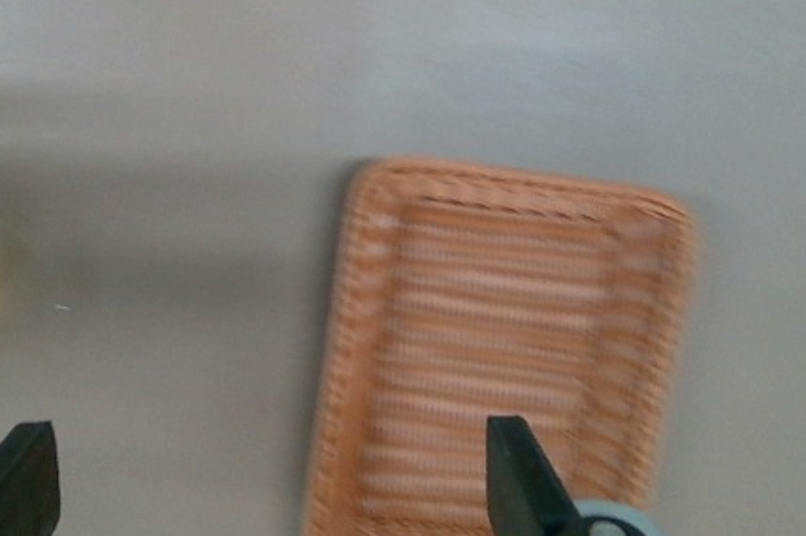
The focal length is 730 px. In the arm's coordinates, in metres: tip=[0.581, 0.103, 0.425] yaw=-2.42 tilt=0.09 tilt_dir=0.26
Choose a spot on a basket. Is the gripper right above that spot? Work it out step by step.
Basket: at (498, 290)
Spot straight below the gripper: (346, 202)
Gap right in the image ≈ 0.119 m
Gap up in the image ≈ -0.070 m
Image right, in the arm's axes = (cos(yaw), sin(yaw)) = (cos(-2.42), sin(-2.42)) = (-0.751, -0.661)
Image up, in the arm's axes = (-sin(yaw), cos(yaw)) = (0.661, -0.751)
Move = gap right · image right + gap up · image up = 0.119 · (-0.751, -0.661) + (-0.070) · (0.661, -0.751) = (-0.136, -0.026) m
New position = tip + move = (0.581, 0.103) + (-0.136, -0.026) = (0.445, 0.077) m
Distance to move = √((-0.136)² + (-0.026)²) = 0.138 m
Lined up (within 0.02 m)? 0.138 ≥ 0.02, so no
